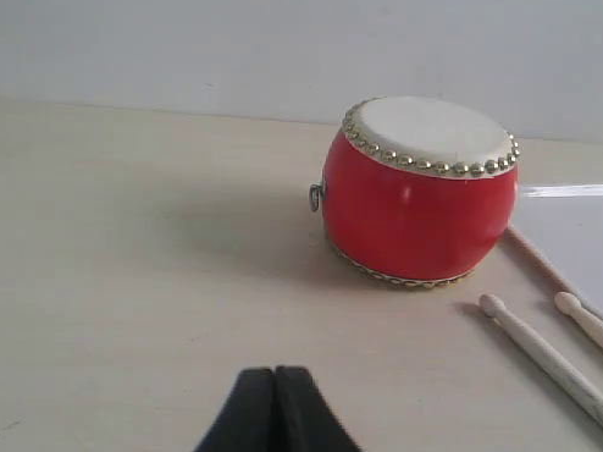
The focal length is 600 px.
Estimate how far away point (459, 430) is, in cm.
33.5
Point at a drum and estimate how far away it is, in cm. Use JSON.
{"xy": [414, 196], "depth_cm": 38.6}
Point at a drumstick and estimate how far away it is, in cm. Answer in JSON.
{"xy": [569, 379], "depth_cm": 37.3}
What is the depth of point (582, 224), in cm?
53.5
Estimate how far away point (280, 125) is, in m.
0.660
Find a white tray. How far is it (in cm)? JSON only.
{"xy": [593, 235], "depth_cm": 52.0}
